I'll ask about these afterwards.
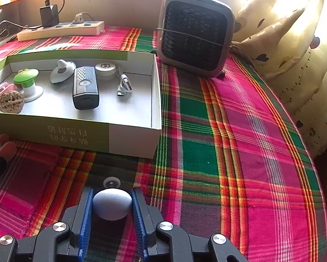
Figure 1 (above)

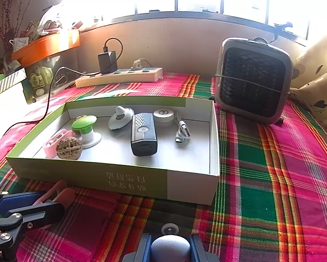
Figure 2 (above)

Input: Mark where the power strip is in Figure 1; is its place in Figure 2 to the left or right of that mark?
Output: right
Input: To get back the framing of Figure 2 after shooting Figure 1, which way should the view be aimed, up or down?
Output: up
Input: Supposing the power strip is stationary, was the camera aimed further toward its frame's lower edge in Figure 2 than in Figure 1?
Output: no
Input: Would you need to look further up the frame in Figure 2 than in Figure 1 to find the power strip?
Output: no
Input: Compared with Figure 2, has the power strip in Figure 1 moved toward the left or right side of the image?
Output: left
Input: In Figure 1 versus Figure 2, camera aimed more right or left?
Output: right
